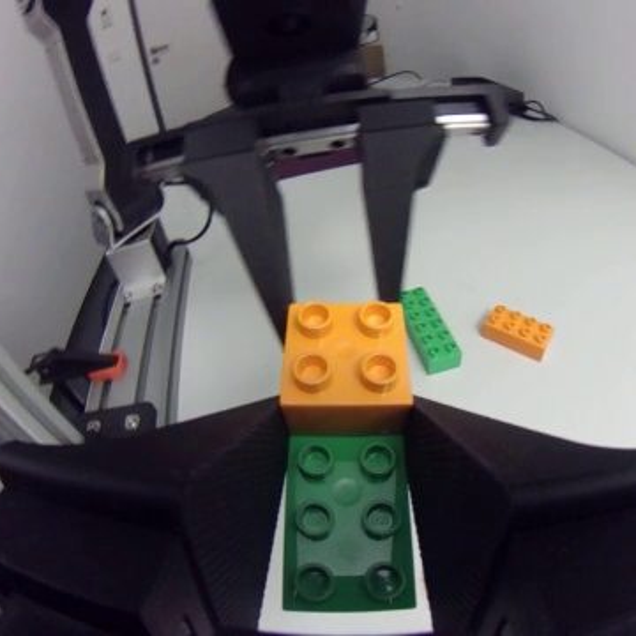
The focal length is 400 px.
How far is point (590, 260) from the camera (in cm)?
44.7
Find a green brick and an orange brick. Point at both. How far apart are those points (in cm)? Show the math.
Green brick: pixel (350, 553), depth ~ 8.4 cm
Orange brick: pixel (345, 373), depth ~ 9.8 cm
Gap across the image ~ 4.4 cm
Depth gap = 9.8 - 8.4 = 1.4 cm
Total distance = sqrt(gap across the image**2 + depth gap**2) = sqrt(4.4**2 + 1.4**2) = 4.6 cm
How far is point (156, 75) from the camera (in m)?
2.198
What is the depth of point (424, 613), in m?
0.195
